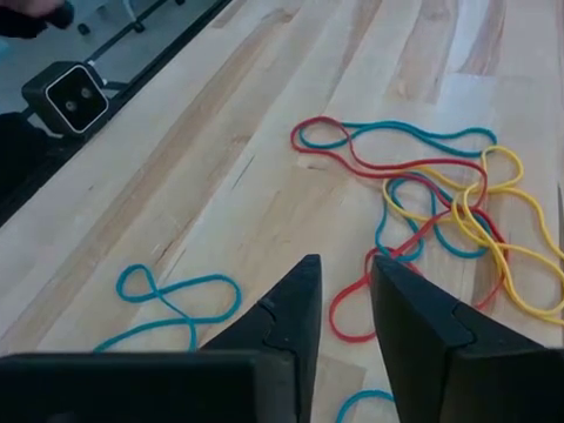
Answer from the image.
Input: Give the depth of the surface at (364,306) relative to the camera. (Unit: millimetres)
Output: Approx. 204 mm.
Input: Give the depth of the surface at (37,335) relative to the camera. (Unit: millimetres)
Output: Approx. 230 mm.
Input: Give the depth of the surface at (196,314) relative to the camera. (Unit: millimetres)
Output: Approx. 220 mm.
Input: Give the depth of the surface at (234,33) relative to the camera. (Unit: millimetres)
Output: Approx. 428 mm.
Input: Give the depth of the surface at (396,349) relative to the camera. (Unit: millimetres)
Output: Approx. 83 mm.
